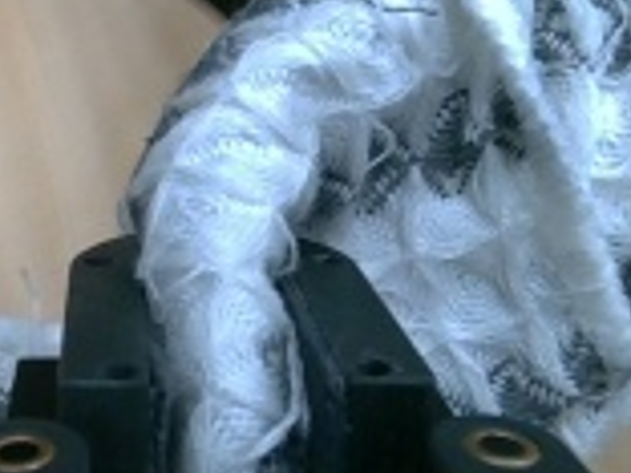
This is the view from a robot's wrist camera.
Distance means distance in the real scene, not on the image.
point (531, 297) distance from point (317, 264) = 2.4 centimetres.
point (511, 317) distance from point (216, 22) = 16.0 centimetres.
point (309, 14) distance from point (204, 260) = 3.0 centimetres.
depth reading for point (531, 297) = 10.1 centimetres.
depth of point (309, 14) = 9.7 centimetres.
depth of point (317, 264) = 9.5 centimetres.
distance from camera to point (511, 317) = 10.1 centimetres.
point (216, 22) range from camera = 23.9 centimetres.
